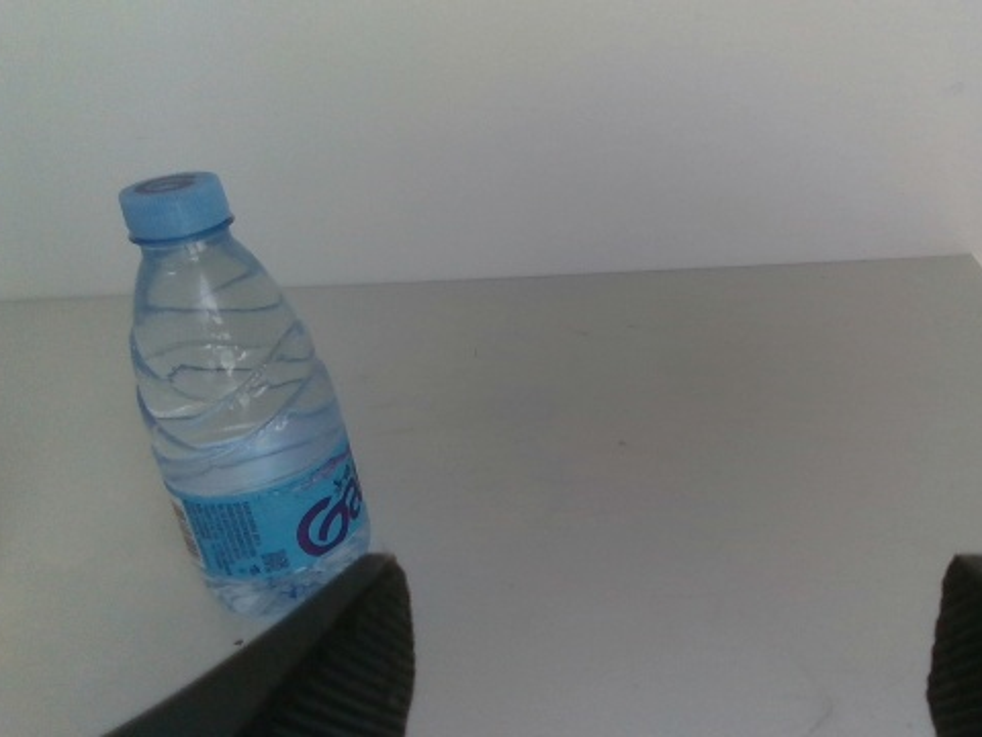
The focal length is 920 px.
The arm's lateral step to align the jaws with the bottle near column 238, row 392 is 5.3 inches to the left.
Along where the gripper points, the separation between its tips and the bottle near column 238, row 392 is 7.3 inches.
